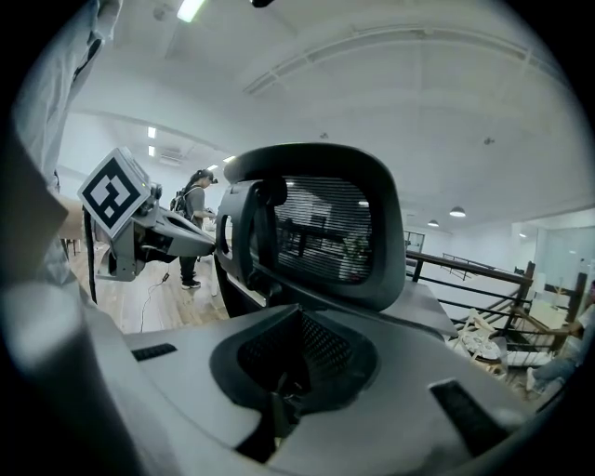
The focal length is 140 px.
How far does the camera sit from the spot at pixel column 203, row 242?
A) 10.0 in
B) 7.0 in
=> B
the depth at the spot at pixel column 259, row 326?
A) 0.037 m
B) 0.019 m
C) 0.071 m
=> C
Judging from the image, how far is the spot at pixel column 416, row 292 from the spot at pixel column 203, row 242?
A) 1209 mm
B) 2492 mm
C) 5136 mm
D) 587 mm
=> A
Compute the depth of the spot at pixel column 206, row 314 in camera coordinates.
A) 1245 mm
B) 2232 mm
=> A
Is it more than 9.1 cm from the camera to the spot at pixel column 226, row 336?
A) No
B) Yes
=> A
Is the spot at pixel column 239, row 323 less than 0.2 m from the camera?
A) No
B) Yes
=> B
